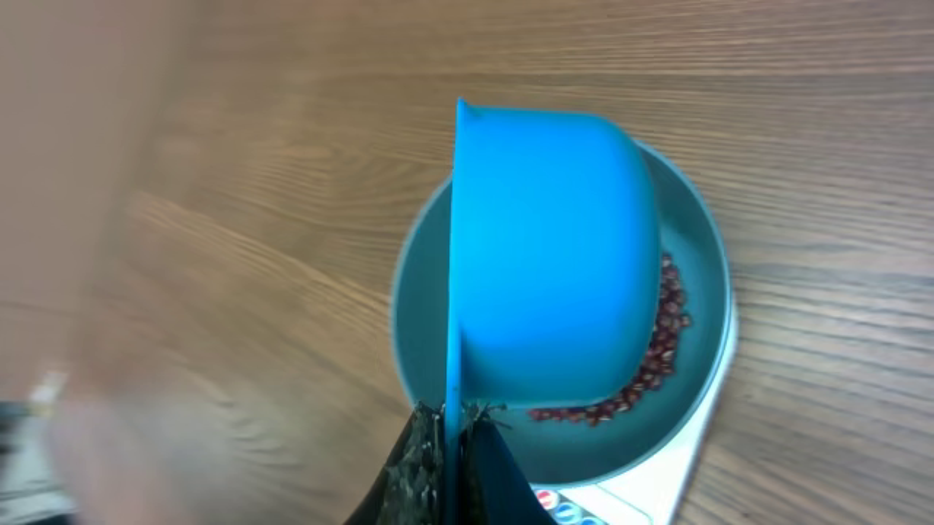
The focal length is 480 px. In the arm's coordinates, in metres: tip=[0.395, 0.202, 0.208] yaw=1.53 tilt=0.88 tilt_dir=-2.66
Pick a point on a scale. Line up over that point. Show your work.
Scale: at (634, 500)
Going straight down, the gripper lands at: (638, 418)
Gap right in the picture: about -0.013 m
Gap up in the picture: about -0.043 m
Picture right, in the arm's axes = (cos(yaw), sin(yaw)) = (cos(1.53), sin(1.53)) = (0.041, 0.999)
Picture up, in the arm's axes = (-sin(yaw), cos(yaw)) = (-0.999, 0.041)
Move = gap right * picture right + gap up * picture up = -0.013 * (0.041, 0.999) + (-0.043) * (-0.999, 0.041) = (0.042, -0.015) m
Target = tip + move = (0.395, 0.202) + (0.042, -0.015) = (0.437, 0.187) m
Length of the move = sqrt(0.042^2 + (-0.015)^2) = 0.045 m
Lined up already (within 0.02 m)? 0.045 >= 0.02, so no
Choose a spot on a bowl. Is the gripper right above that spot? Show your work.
Bowl: at (569, 454)
Going straight down, the gripper lands at: (638, 418)
Gap right in the picture: about -0.030 m
Gap up in the picture: about -0.017 m
Picture right, in the arm's axes = (cos(yaw), sin(yaw)) = (cos(1.53), sin(1.53)) = (0.041, 0.999)
Picture up, in the arm's axes = (-sin(yaw), cos(yaw)) = (-0.999, 0.041)
Move = gap right * picture right + gap up * picture up = -0.030 * (0.041, 0.999) + (-0.017) * (-0.999, 0.041) = (0.016, -0.031) m
Target = tip + move = (0.395, 0.202) + (0.016, -0.031) = (0.411, 0.171) m
Length of the move = sqrt(0.016^2 + (-0.031)^2) = 0.035 m
Lined up (within 0.02 m)? 0.035 >= 0.02, so no
